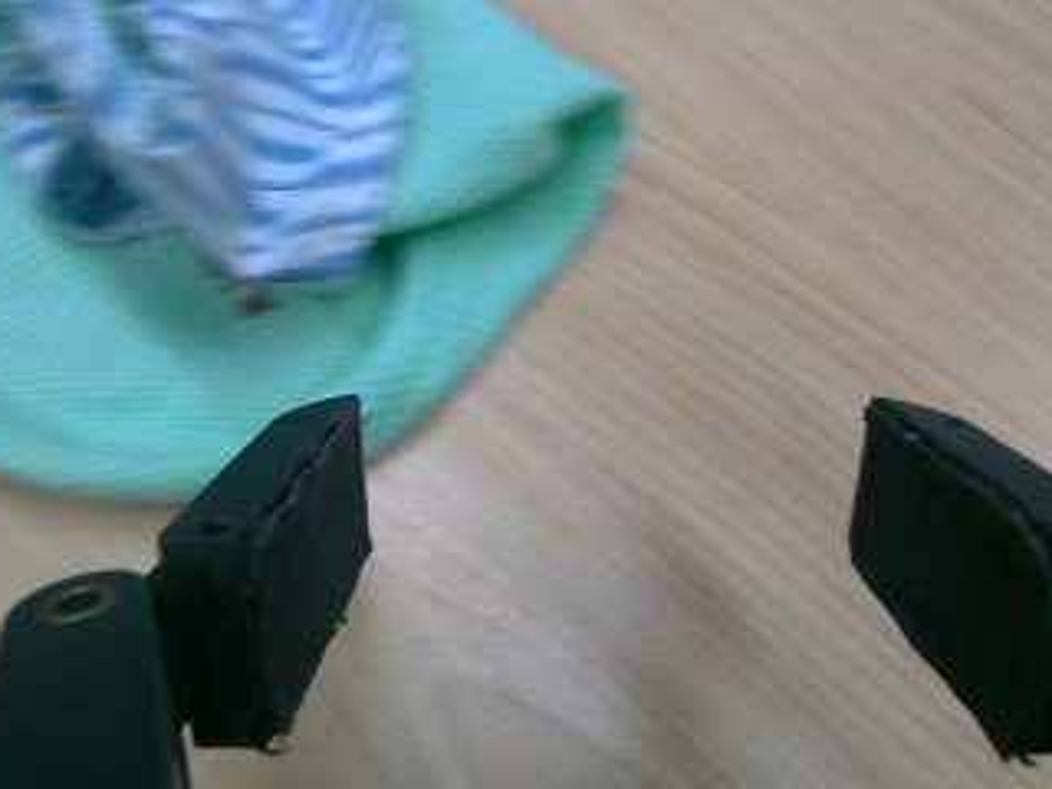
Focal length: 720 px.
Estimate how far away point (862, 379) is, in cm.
15.6
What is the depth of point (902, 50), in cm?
21.7
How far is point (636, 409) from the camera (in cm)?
14.3
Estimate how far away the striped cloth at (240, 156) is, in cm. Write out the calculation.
True span ≈ 7.5 cm
Opposite edges: (11, 156), (396, 156)
Span in pixels = 396 − 11 = 385 px
Distance from the camera = focal length × true span / span in pixels = 720 × 7.5 / 385 = 14.0 cm
